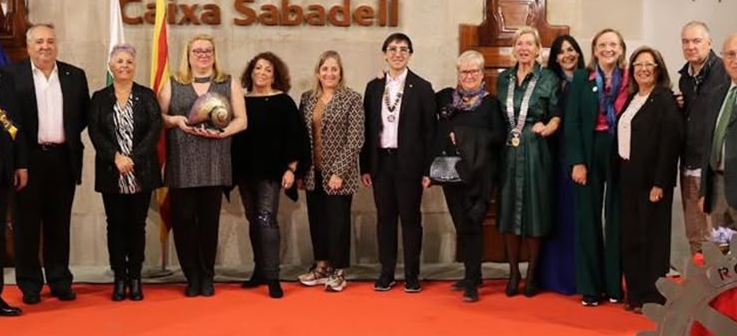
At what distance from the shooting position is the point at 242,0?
7.63 metres

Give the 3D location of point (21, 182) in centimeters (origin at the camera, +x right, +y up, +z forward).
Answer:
(-198, -8, 607)

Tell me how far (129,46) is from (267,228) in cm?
138

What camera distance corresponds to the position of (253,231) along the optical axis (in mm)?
6678

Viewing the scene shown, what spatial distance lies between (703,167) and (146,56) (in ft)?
13.3

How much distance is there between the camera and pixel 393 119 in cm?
654

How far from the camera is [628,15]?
25.4 feet

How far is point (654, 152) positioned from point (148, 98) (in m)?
2.96

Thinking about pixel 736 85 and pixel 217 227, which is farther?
pixel 217 227

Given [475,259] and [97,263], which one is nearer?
[475,259]

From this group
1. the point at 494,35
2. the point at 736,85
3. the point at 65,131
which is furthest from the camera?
the point at 494,35

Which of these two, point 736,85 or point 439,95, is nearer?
point 736,85

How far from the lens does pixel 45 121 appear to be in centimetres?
627

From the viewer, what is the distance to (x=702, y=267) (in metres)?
3.52

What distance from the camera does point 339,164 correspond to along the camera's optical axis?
6.60 m

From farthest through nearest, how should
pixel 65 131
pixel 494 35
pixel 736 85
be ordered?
1. pixel 494 35
2. pixel 65 131
3. pixel 736 85

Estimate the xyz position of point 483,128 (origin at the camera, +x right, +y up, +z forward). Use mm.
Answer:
(696, 239, 6369)

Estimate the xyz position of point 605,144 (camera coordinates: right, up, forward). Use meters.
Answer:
(1.40, 0.14, 6.19)

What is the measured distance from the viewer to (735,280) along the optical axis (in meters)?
3.47

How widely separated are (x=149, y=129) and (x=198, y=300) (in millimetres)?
1080

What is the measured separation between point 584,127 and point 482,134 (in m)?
0.61

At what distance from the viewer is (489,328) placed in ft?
18.6

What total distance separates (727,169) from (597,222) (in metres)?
1.11
